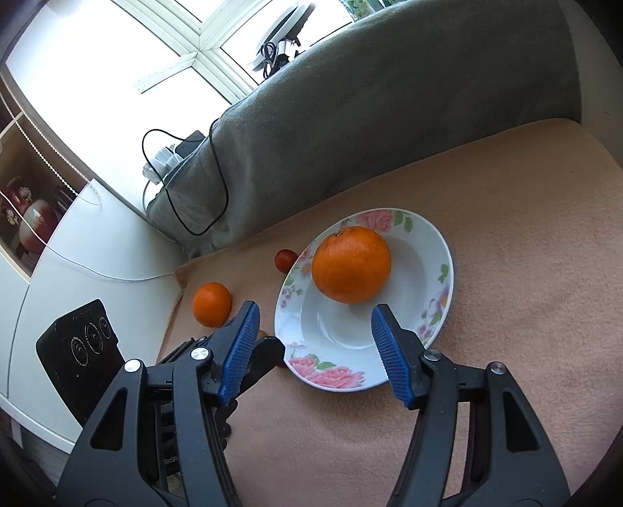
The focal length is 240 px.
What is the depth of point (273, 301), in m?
0.310
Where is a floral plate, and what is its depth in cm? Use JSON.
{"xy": [325, 335], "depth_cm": 22.0}
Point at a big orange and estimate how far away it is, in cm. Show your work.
Location: (351, 265)
Edges: (334, 300), (369, 229)
Apparent size = sqrt((369 - 334)**2 + (300 - 229)**2) = 79 px
Physical size ~ 6.7 cm
Distance from the camera = focal length * physical size / apparent size = 240 * 6.7 / 79 = 20.4 cm
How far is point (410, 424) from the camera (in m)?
0.126
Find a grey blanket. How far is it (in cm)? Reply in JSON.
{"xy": [423, 78], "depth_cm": 17.4}
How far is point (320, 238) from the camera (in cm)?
27.2
